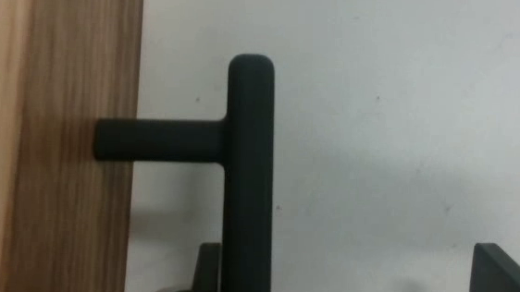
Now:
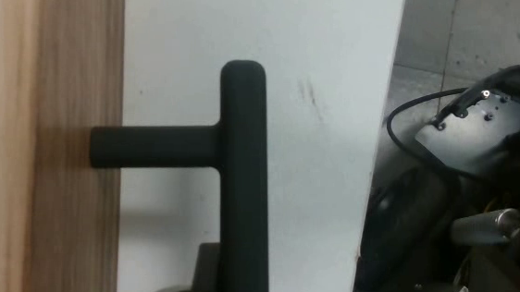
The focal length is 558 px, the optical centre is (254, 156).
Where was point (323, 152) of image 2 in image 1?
out of view
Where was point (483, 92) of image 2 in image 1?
out of view
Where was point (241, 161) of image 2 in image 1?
moved
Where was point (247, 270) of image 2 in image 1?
moved
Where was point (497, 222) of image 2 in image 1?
out of view
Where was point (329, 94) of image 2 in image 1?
out of view
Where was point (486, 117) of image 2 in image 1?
out of view
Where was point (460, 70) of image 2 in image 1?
out of view
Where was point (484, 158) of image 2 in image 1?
out of view
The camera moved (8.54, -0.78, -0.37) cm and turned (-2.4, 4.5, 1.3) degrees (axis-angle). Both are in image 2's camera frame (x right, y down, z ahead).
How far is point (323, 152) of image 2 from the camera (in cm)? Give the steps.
In image 1: out of view, so can't triangulate
Depth by eye ≈ 25.1 cm
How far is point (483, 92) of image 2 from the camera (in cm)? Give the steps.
In image 1: out of view, so can't triangulate
Depth by eye ≈ 68.8 cm
